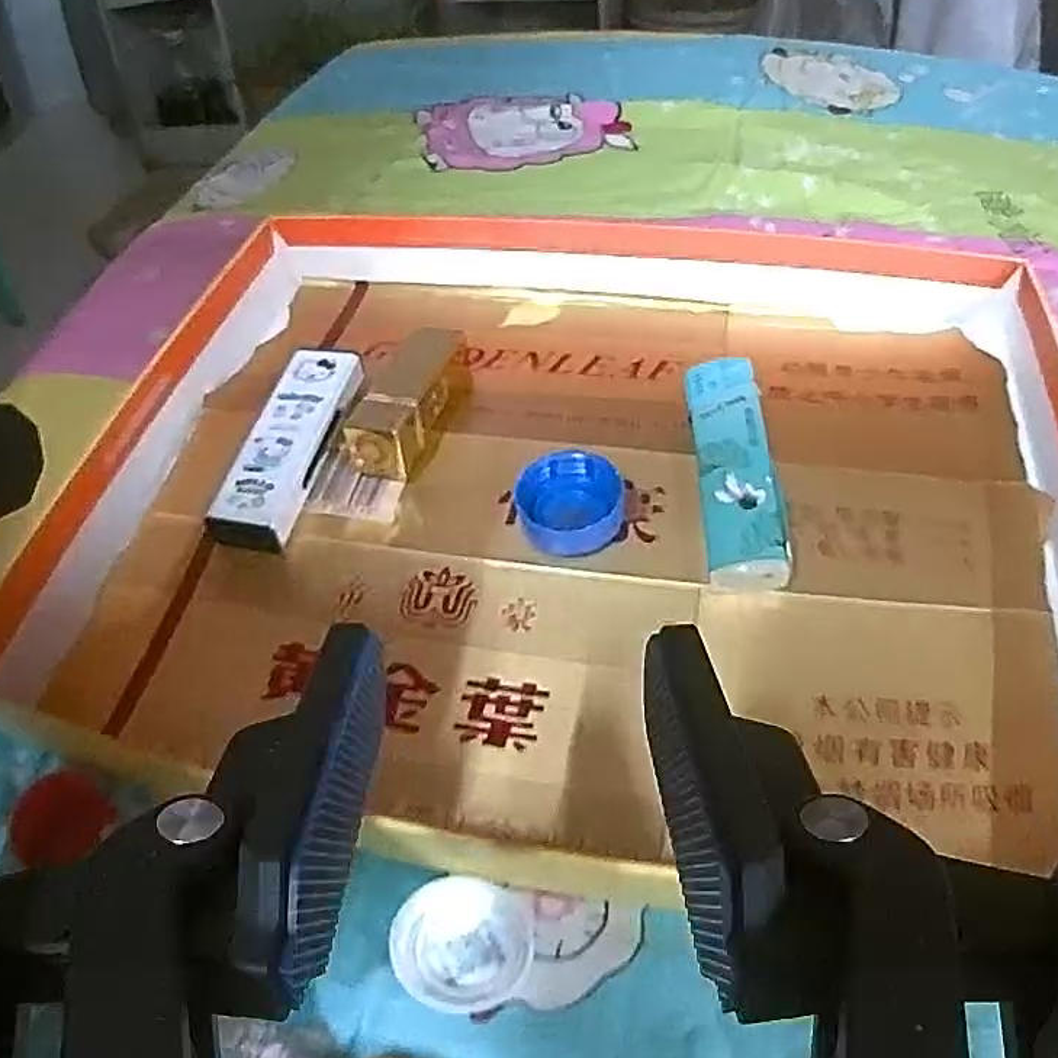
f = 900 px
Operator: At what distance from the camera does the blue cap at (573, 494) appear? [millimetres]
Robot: It's roughly 253 mm from the lens.
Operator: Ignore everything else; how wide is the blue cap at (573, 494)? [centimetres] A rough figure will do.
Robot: 3 cm, roughly.
